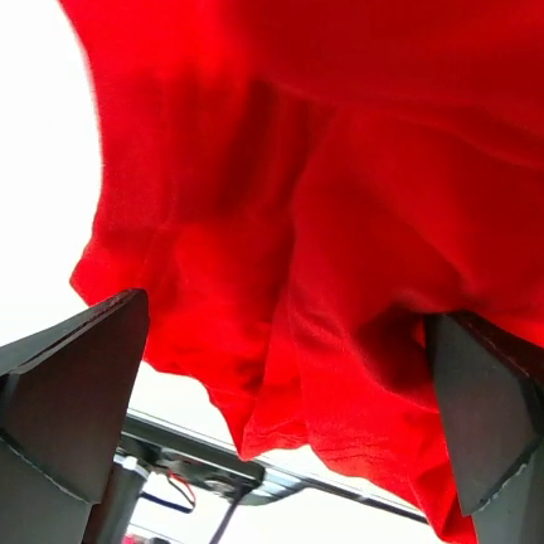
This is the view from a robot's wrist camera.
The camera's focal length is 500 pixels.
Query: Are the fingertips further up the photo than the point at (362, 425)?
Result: yes
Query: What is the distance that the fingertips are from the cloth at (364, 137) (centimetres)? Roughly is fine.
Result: 6 cm
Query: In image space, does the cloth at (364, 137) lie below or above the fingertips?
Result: above
